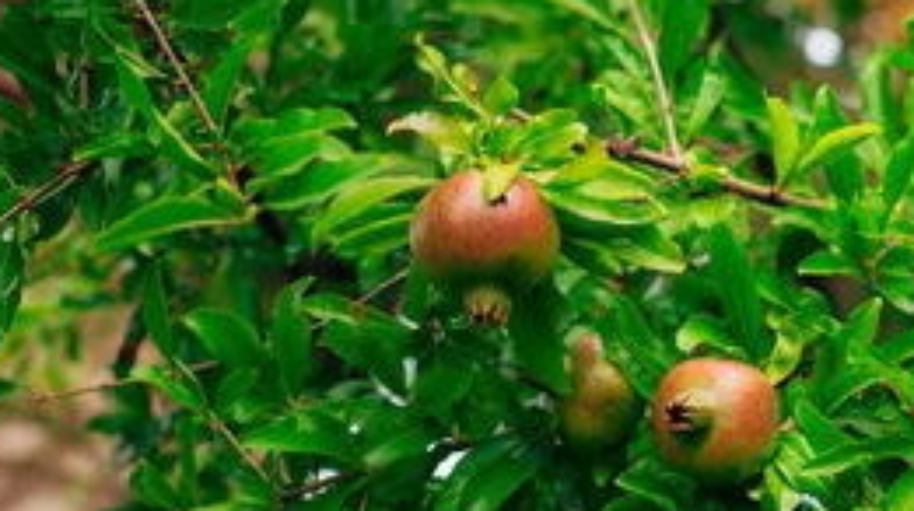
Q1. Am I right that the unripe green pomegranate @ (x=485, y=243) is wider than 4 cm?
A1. Yes.

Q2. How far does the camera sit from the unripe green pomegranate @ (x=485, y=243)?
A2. Approx. 127.3 cm.

